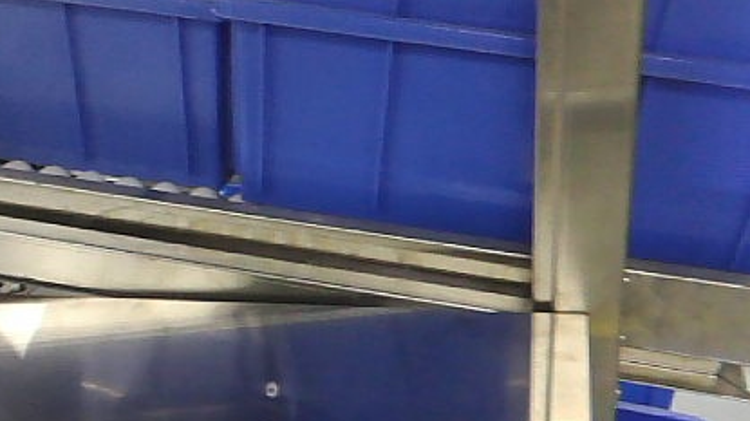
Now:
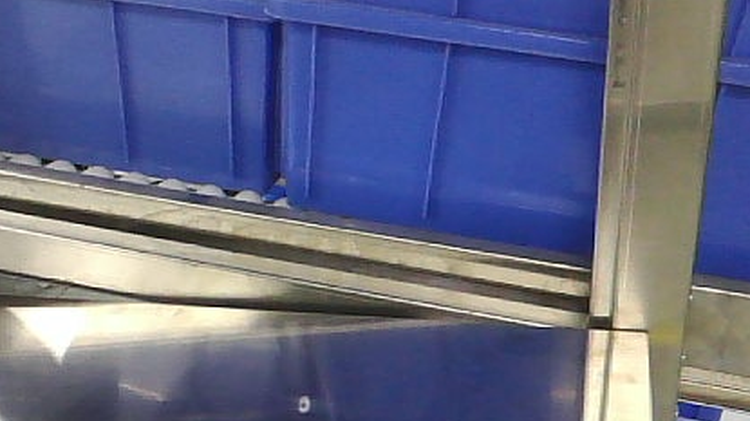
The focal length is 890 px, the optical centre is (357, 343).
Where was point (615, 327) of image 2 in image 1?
[556, 310]
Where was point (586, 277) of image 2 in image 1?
[527, 263]
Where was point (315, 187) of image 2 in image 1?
[268, 182]
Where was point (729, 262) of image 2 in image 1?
[662, 247]
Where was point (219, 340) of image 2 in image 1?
[179, 331]
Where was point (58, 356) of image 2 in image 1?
[20, 350]
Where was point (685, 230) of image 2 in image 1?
[618, 215]
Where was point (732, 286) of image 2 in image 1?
[666, 269]
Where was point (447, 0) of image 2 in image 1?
[388, 0]
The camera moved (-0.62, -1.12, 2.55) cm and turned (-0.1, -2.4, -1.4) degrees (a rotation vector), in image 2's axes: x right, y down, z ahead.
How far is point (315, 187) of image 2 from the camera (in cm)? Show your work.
In image 1: (268, 182)
Lens distortion: small
With the camera's turn undone = (268, 182) rotated by (0.1, 2.4, 1.4) degrees = (309, 179)
Shift in y = 179 - 187 = -8 px, too small to triangulate
Estimated depth ≈ 73.9 cm
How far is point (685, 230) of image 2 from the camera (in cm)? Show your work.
In image 1: (618, 215)
Lens distortion: small
With the camera's turn undone = (618, 215) rotated by (0.1, 2.4, 1.4) degrees = (662, 219)
Shift in x = 662 - 685 = -23 px
Pixels from centre = 662 - 357 = 305 px
Depth = (focal length * move right - pixels from centre * move ahead) / shift = (890 * (-0.62) - 305 * 2.55) / (-23) = (-551.8 - 777.75) / (-23) = -1329.55 / (-23) = 57.8 cm
